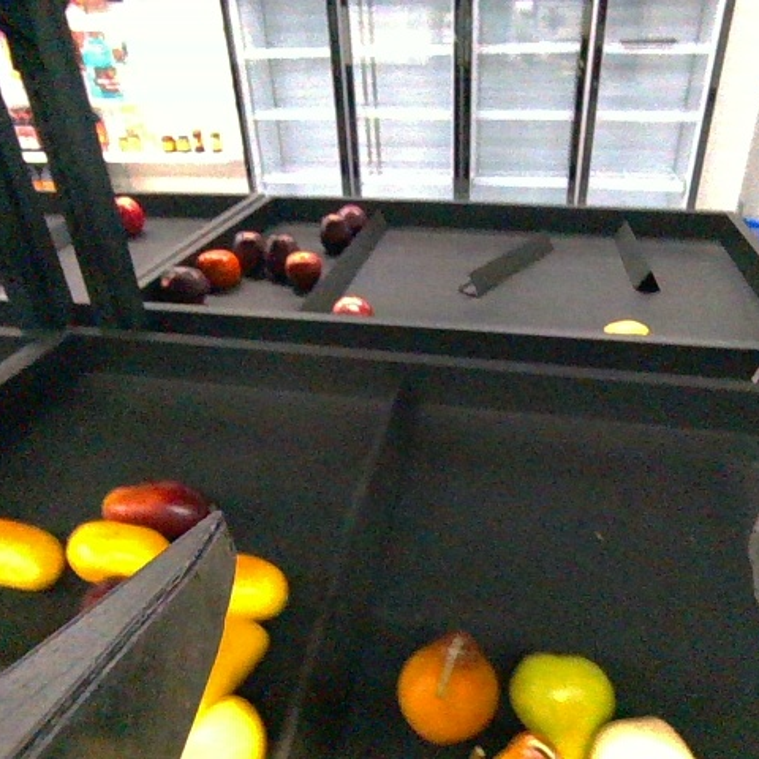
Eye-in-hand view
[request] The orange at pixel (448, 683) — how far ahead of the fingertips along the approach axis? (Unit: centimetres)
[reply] It's 21.8 centimetres.
